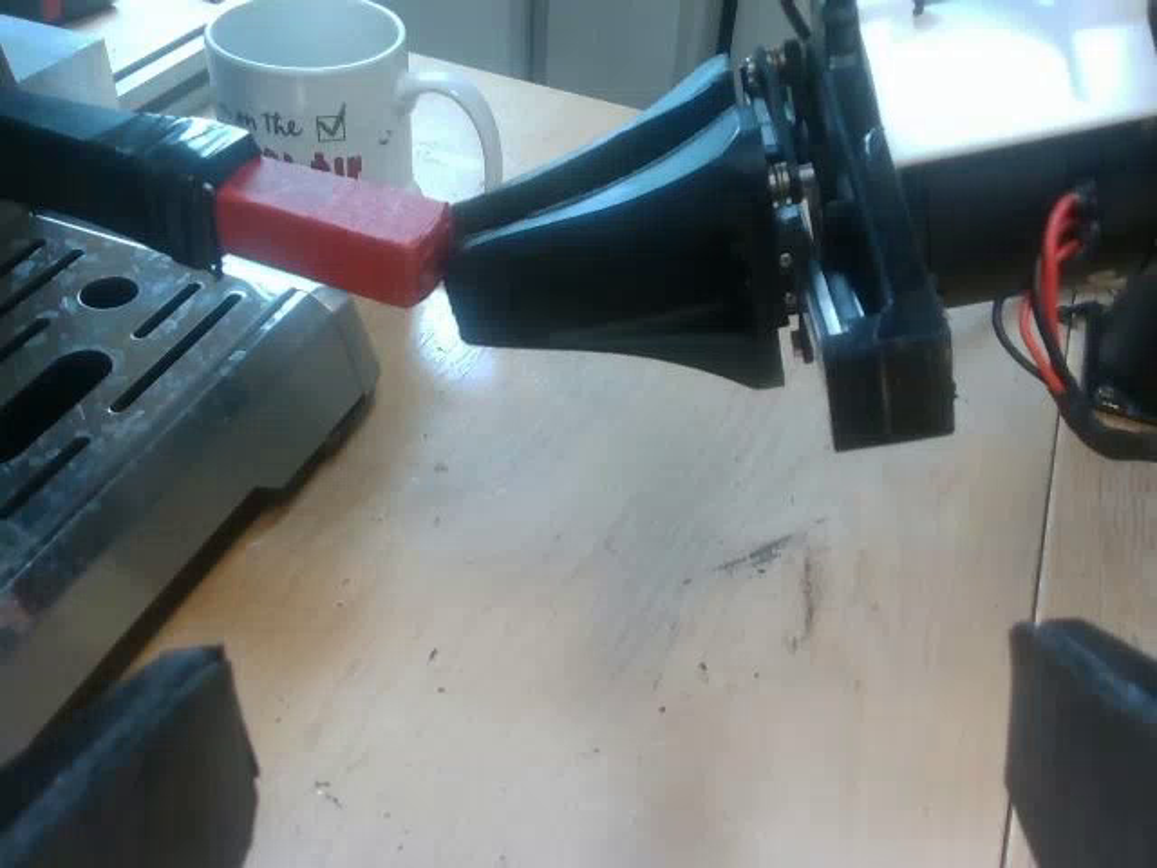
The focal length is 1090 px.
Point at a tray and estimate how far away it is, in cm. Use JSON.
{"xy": [145, 398], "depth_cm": 33.8}
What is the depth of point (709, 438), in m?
0.43
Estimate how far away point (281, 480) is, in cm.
37.1
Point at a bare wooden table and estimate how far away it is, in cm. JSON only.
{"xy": [597, 579], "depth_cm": 37.2}
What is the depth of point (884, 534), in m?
0.40
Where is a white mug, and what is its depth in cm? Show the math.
Pixel: (317, 89)
Edges: (214, 94), (481, 94)
Apparent size = 481 - 214 = 267 px
Real size: about 10.7 cm
Distance from the camera = focal length * real size / apparent size = 1090 * 10.7 / 267 = 43.7 cm
